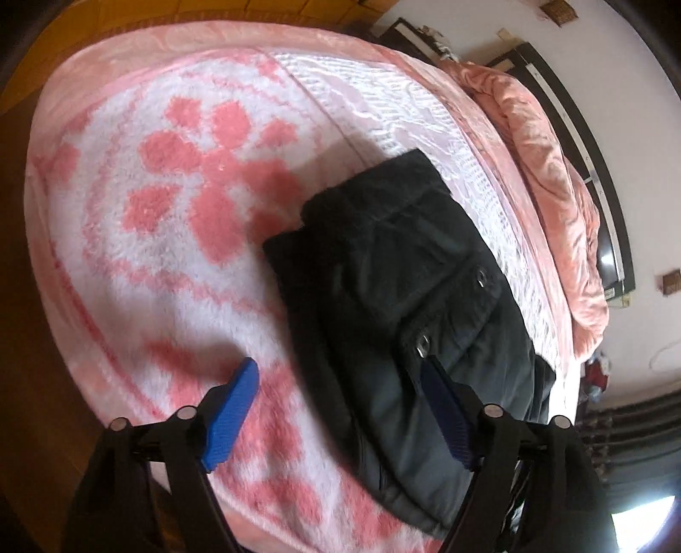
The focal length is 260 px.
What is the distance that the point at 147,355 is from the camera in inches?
3.48

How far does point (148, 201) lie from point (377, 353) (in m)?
0.14

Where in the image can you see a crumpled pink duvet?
(553, 170)

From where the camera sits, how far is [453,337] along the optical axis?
14.7cm

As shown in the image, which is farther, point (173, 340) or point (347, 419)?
point (347, 419)

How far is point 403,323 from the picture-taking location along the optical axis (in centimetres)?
13.1

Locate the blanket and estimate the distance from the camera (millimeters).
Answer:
[170, 192], 112 millimeters

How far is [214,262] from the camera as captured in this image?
119 millimetres

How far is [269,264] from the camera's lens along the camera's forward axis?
0.14m

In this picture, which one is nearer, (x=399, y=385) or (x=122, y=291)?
(x=122, y=291)

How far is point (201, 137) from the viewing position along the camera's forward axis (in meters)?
0.13

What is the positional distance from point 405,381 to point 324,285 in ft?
0.22

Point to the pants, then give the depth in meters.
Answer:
(409,298), 0.136 meters

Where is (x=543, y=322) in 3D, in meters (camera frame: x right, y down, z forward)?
(0.414, 0.067, 0.413)

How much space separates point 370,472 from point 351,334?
3.21 inches

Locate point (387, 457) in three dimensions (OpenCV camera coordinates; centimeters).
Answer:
(2.6, 9.3, 12.2)

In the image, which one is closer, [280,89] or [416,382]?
[416,382]

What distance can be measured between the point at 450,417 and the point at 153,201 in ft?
0.54

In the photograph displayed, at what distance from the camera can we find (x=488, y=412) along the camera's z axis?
65 mm

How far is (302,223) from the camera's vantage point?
6.10 inches
